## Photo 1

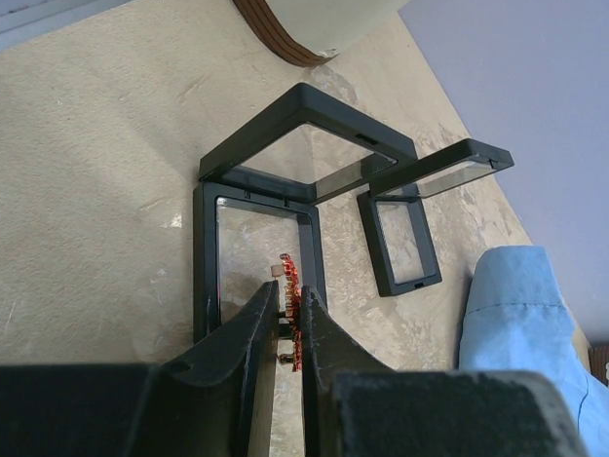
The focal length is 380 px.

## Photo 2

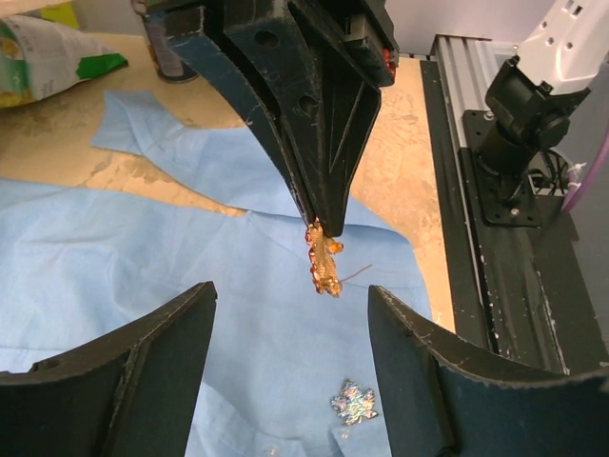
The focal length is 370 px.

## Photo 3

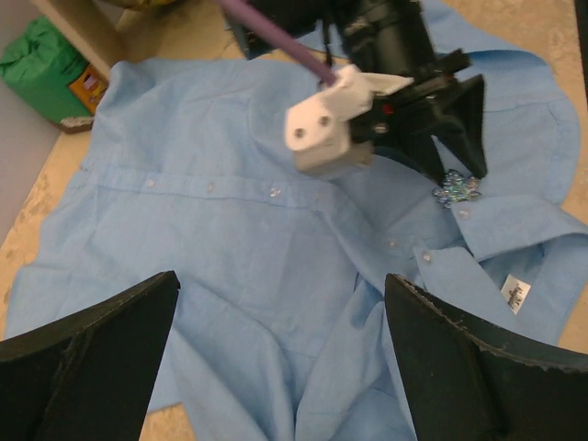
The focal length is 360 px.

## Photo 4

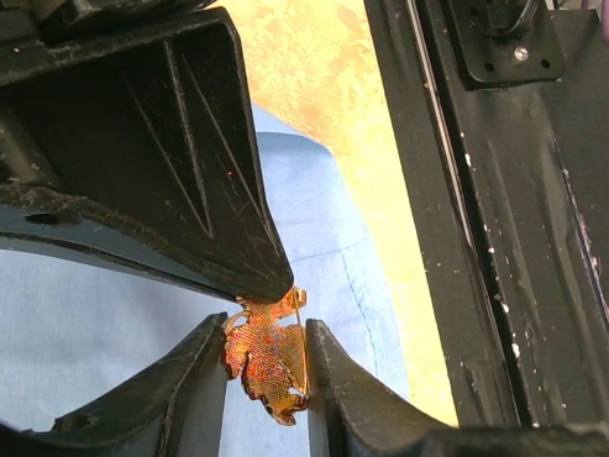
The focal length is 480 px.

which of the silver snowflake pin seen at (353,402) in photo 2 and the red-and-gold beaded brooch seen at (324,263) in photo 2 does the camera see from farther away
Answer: The silver snowflake pin
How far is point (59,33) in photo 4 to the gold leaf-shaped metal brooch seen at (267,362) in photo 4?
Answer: 9.4cm
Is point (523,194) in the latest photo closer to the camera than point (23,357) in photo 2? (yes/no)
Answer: Yes
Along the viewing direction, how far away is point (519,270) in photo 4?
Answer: 28.1cm
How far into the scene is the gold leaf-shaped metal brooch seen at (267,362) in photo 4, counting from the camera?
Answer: 13.4cm
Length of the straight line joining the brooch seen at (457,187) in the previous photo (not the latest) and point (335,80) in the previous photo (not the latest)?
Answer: 19.0cm
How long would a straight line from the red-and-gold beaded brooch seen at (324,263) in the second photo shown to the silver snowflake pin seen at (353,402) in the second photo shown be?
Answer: 21.7cm
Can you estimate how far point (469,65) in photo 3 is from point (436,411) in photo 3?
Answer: 24.1cm
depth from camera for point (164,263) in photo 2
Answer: 40.7cm
